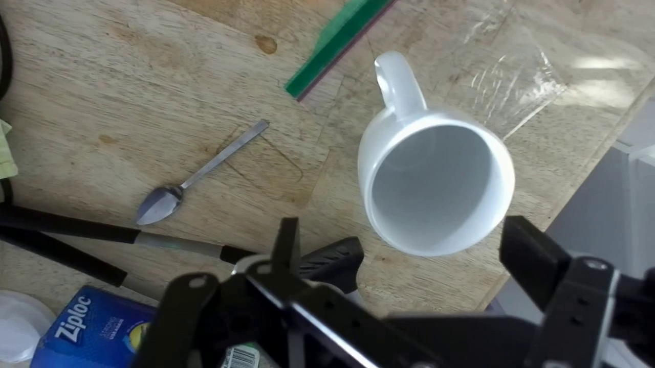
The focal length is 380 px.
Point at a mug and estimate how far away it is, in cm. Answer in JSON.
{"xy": [435, 167], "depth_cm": 31.5}
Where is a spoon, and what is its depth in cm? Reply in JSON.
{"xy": [162, 201], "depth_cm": 33.7}
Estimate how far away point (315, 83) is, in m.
0.306
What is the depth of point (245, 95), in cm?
30.7
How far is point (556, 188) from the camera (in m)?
0.355
